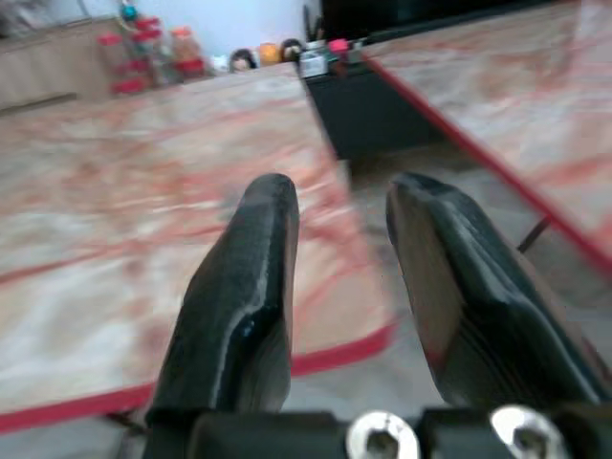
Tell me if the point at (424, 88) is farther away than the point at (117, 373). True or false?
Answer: True
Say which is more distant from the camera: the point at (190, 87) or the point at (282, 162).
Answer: The point at (190, 87)
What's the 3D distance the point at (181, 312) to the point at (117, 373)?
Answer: Roughly 0.169 m
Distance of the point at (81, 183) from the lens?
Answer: Roughly 0.470 m
